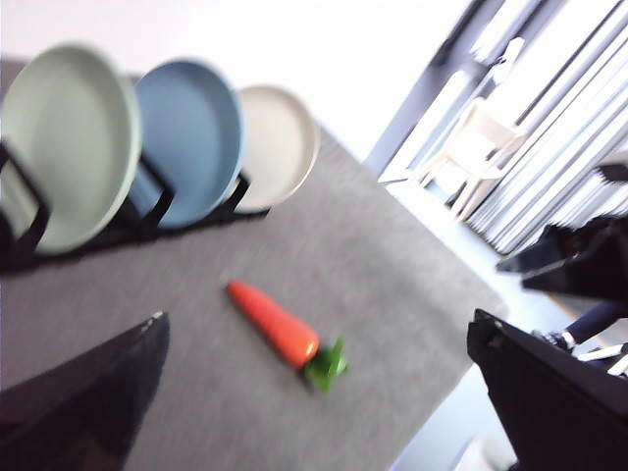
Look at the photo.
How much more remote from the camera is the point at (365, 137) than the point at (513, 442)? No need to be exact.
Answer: 1651 millimetres
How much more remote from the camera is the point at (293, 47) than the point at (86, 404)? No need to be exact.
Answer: 1008 millimetres
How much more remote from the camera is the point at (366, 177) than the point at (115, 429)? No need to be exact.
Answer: 928 millimetres
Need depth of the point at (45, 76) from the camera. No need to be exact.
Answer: 454 millimetres
